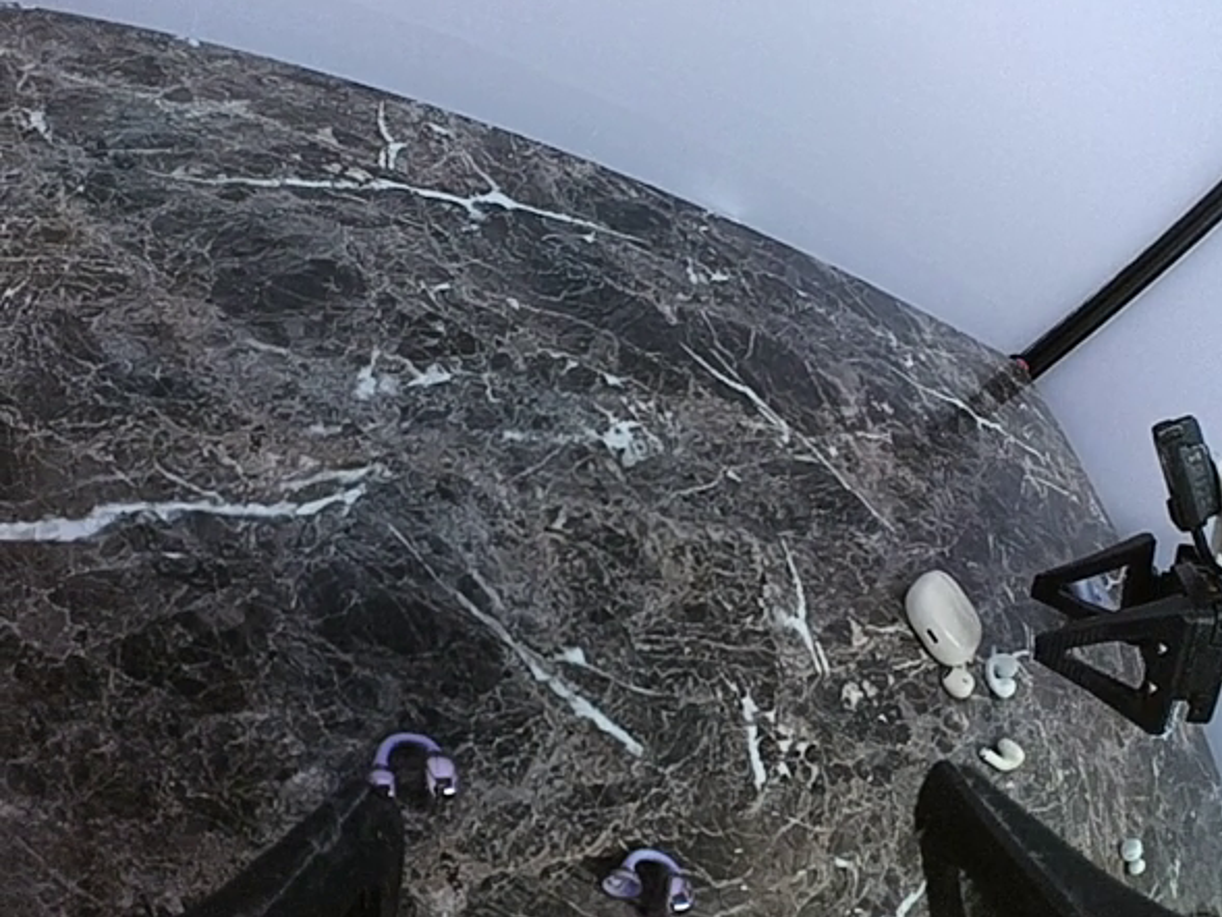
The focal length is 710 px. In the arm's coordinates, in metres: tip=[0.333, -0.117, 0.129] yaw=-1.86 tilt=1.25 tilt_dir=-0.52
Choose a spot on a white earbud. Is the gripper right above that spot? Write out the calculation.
White earbud: pixel (1007, 756)
Going straight down, the gripper lands at: (421, 887)
Error right in the picture: about 0.308 m
Error up in the picture: about 0.079 m
Picture right, in the arm's axes = (cos(yaw), sin(yaw)) = (cos(-1.86), sin(-1.86)) = (-0.285, -0.958)
Picture up, in the arm's axes = (-sin(yaw), cos(yaw)) = (0.958, -0.285)
Move = error right * picture right + error up * picture up = 0.308 * (-0.285, -0.958) + 0.079 * (0.958, -0.285) = (-0.012, -0.318) m
Goal = tip + move = (0.333, -0.117) + (-0.012, -0.318) = (0.321, -0.435) m
Distance to move = sqrt((-0.012)^2 + (-0.318)^2) = 0.318 m
Lined up (within 0.02 m)? 0.318 >= 0.02, so no
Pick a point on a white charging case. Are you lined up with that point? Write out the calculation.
White charging case: pixel (942, 617)
Going straight down, the gripper lands at: (421, 887)
Error right in the picture: about 0.252 m
Error up in the picture: about 0.150 m
Picture right, in the arm's axes = (cos(yaw), sin(yaw)) = (cos(-1.86), sin(-1.86)) = (-0.285, -0.958)
Picture up, in the arm's axes = (-sin(yaw), cos(yaw)) = (0.958, -0.285)
Move = error right * picture right + error up * picture up = 0.252 * (-0.285, -0.958) + 0.150 * (0.958, -0.285) = (0.072, -0.284) m
Goal = tip + move = (0.333, -0.117) + (0.072, -0.284) = (0.405, -0.401) m
Distance to move = sqrt(0.072^2 + (-0.284)^2) = 0.293 m
Lined up (within 0.02 m)? 0.293 >= 0.02, so no
